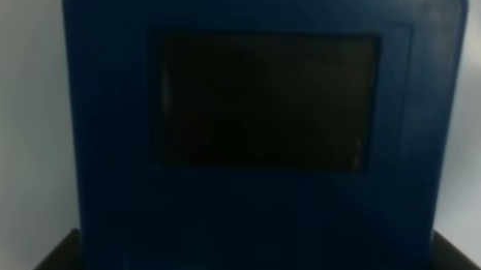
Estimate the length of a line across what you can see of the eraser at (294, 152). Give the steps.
Physical size ≈ 5.4 cm
Opposite edges: (76, 152), (443, 152)
Apparent size = 443 - 76 = 367 px
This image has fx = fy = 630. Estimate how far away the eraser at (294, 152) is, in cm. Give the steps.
Distance = focal length * physical size / apparent size = 630 * 5.4 / 367 = 9.3 cm
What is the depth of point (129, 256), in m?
0.098
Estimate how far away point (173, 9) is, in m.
0.086
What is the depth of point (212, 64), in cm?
8.8
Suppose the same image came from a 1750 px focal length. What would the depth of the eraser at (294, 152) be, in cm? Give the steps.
Distance = focal length * physical size / apparent size = 1750 * 5.4 / 367 = 25.7 cm
